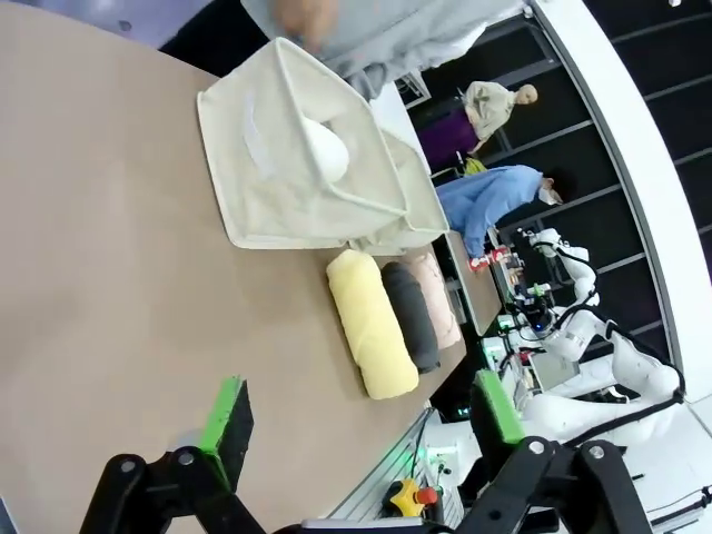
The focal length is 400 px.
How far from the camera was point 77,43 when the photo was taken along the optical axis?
0.298m

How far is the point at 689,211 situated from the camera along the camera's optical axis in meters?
2.978

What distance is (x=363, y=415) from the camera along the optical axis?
0.556 metres

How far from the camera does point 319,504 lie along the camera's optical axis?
1.344ft

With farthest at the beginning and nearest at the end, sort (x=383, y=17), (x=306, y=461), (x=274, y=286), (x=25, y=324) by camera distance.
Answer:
(x=383, y=17)
(x=274, y=286)
(x=306, y=461)
(x=25, y=324)

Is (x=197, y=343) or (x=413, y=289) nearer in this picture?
(x=197, y=343)

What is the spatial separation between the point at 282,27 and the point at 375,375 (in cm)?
63.8

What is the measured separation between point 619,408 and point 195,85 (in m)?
1.088

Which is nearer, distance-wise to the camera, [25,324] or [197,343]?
[25,324]

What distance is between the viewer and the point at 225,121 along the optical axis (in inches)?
17.25

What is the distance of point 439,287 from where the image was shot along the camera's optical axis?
2.956ft

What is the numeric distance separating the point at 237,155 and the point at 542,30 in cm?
466.8

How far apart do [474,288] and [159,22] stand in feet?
7.106

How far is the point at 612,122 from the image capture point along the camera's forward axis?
10.830 ft

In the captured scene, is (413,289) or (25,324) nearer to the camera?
(25,324)

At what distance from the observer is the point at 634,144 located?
321.3 centimetres

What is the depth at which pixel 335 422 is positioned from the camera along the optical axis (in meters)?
0.494

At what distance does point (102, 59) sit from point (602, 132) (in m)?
4.377

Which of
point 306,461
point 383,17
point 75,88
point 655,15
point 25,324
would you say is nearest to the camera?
point 25,324

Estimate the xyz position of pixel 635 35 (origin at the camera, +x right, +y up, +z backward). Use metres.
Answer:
(3.034, 2.580, -3.031)

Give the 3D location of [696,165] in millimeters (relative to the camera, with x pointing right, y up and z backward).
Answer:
(3444, 1092, -2898)

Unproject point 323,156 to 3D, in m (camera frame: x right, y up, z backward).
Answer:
(-0.047, 0.171, -0.572)

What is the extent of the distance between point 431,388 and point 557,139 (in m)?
3.873
